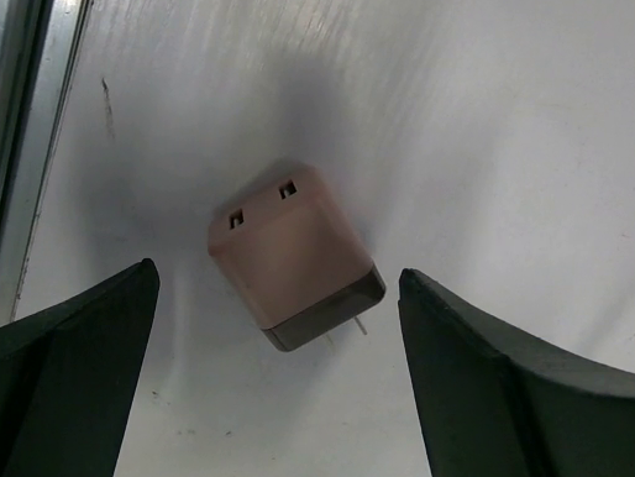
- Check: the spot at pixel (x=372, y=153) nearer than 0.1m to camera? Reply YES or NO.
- NO
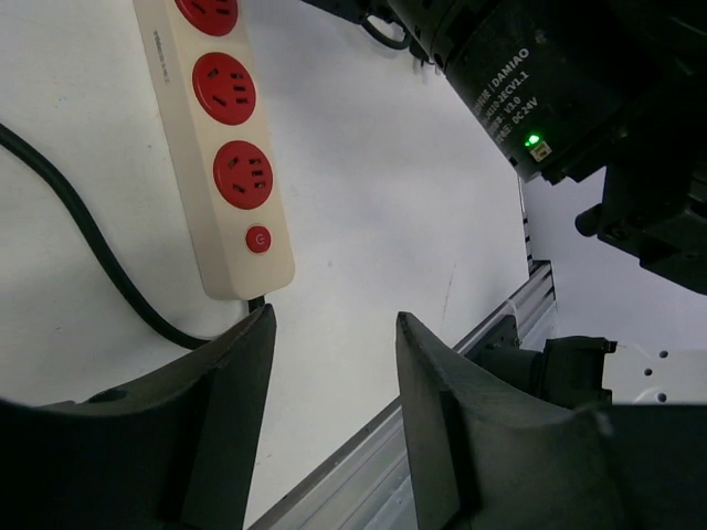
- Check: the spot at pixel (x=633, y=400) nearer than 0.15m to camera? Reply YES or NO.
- NO
